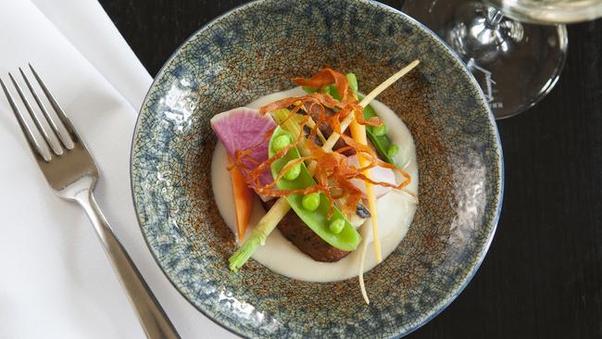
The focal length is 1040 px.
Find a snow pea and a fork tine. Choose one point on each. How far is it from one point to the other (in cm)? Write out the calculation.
Snow pea: at (322, 208), depth ≈ 47.2 cm
Fork tine: at (45, 111), depth ≈ 48.1 cm
Offset across the image ≈ 13.6 cm
Depth offset = 48.1 - 47.2 = 0.9 cm
Total distance = √(offset across the image² + depth offset²) = √(13.6² + 0.9²) = 13.6 cm
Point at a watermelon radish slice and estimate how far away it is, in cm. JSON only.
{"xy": [245, 136], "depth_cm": 48.2}
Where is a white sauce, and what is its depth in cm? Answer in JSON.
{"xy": [285, 250], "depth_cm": 49.1}
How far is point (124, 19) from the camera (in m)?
0.523
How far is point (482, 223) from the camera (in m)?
0.473
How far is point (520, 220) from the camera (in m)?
0.525
